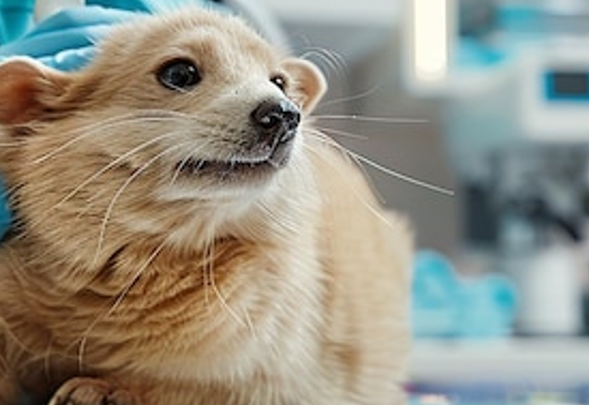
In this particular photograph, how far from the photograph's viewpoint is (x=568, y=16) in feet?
9.62

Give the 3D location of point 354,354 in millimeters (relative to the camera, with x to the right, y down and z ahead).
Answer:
(40, 102, 957)

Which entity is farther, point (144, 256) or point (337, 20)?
point (337, 20)

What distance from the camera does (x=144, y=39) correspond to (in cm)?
87

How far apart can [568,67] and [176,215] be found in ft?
6.36

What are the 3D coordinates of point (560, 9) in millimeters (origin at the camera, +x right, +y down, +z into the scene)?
(538, -393, 2919)

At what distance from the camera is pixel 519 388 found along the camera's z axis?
2.27m

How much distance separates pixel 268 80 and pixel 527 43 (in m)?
2.09

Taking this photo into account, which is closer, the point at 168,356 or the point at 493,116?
the point at 168,356

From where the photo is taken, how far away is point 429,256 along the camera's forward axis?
2665 mm

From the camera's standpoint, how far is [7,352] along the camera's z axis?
84 centimetres

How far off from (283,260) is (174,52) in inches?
5.6

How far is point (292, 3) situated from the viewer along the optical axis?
2.74 m

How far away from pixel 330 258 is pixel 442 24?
193 cm

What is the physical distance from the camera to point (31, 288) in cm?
82

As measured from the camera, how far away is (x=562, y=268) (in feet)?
9.04

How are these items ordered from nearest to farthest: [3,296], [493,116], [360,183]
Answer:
1. [3,296]
2. [360,183]
3. [493,116]

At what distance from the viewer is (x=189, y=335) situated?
2.69 feet

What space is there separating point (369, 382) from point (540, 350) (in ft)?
4.71

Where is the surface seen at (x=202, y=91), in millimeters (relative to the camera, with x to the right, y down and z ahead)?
(-55, -66, 835)

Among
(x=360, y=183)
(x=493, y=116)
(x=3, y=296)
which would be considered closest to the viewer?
(x=3, y=296)

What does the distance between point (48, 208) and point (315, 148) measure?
0.66 feet

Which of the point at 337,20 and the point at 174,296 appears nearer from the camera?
the point at 174,296
